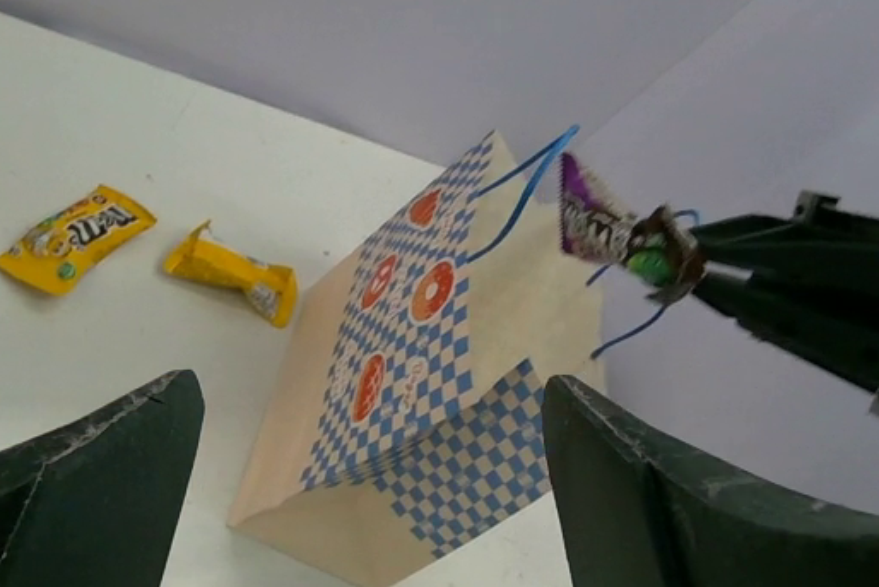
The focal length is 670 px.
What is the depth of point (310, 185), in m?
0.813
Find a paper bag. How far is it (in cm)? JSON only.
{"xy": [407, 493], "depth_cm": 50.9}
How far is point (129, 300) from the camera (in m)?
0.588
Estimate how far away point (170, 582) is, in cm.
49.0
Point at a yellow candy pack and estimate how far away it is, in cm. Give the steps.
Position in the image: (69, 242)
Endpoints: (54, 215), (93, 266)
Apparent span = sqrt((93 - 54)^2 + (266 - 215)^2) = 64 px
Physical span: about 5.1 cm
Depth = focal length * physical span / apparent span = 670 * 5.1 / 64 = 53.4 cm
